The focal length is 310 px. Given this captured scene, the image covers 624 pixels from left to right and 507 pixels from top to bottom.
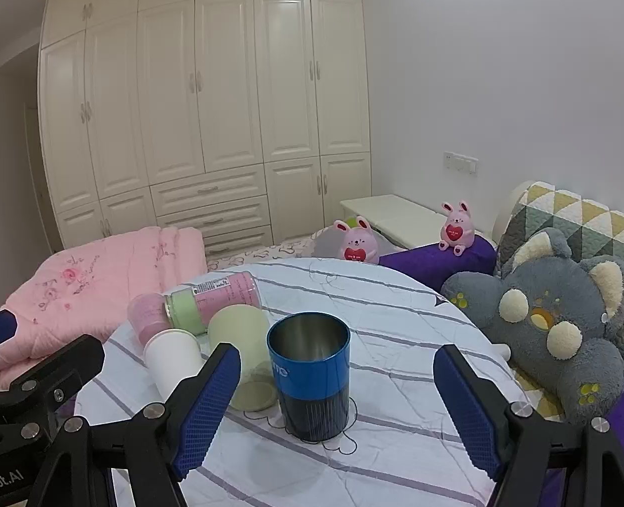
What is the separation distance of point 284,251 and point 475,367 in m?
1.46

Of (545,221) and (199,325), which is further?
(545,221)

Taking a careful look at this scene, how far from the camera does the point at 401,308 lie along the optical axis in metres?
0.43

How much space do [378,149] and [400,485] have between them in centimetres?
213.0

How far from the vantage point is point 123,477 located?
19.7 centimetres

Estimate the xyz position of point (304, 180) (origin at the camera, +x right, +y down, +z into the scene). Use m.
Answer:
(-0.055, -0.518, 2.140)

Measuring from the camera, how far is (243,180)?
2.01 m

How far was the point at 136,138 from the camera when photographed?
5.484 feet

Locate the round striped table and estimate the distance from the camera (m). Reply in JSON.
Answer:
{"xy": [391, 476], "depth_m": 0.202}

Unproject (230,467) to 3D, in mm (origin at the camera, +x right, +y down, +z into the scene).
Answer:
(-78, 191, 222)

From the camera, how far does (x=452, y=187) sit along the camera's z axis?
142.4cm

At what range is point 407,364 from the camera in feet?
1.07

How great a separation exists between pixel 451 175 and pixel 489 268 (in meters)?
0.70

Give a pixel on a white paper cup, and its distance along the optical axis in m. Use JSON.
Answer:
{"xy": [172, 362], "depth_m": 0.282}

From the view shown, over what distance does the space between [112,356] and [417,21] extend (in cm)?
190.7

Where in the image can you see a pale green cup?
(241,351)

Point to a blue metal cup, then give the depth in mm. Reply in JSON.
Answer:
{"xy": [311, 373], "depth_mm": 213}

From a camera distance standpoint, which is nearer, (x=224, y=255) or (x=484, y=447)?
(x=484, y=447)

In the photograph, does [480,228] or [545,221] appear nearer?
[545,221]

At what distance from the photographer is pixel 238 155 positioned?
6.364ft

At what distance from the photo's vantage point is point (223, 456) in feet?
0.77

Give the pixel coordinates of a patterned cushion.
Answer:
(606, 246)

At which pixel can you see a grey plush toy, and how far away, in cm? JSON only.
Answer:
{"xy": [556, 321], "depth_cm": 55.5}
